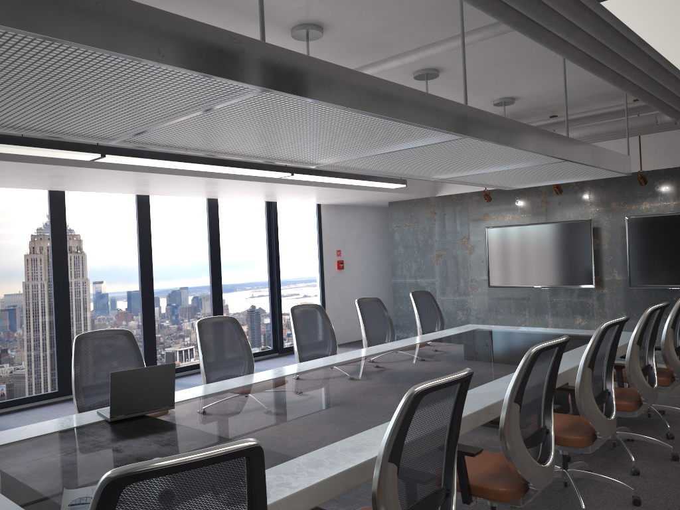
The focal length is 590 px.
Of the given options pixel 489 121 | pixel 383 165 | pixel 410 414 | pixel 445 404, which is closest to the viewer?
pixel 410 414

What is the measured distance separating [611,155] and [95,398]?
16.1ft

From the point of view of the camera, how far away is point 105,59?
2.03 meters

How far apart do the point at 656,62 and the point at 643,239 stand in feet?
13.6

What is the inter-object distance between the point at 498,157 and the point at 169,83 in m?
2.95

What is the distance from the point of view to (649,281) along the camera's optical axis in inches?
301

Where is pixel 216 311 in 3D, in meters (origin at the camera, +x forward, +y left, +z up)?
(8.89, 1.86, -0.86)

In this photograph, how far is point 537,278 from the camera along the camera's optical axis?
8645 millimetres

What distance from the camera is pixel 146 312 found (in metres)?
8.03

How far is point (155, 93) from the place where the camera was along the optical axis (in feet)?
8.07

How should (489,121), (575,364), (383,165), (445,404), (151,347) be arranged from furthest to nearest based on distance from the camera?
(151,347) → (383,165) → (575,364) → (489,121) → (445,404)

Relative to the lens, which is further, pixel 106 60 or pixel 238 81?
pixel 238 81

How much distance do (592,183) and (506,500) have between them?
6.44 m

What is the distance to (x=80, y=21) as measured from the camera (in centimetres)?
184

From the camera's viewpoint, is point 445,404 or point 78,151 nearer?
point 445,404

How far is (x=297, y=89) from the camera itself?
99.7 inches

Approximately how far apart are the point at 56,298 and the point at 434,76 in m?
5.13

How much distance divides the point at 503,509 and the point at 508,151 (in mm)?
2449

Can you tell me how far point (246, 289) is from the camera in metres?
9.34

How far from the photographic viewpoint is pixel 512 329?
20.4 ft

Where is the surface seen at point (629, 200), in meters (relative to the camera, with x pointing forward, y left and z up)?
(7.89, -3.88, 0.73)

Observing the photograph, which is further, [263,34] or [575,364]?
[575,364]

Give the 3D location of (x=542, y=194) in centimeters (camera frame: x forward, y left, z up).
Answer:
(868, -299, 90)
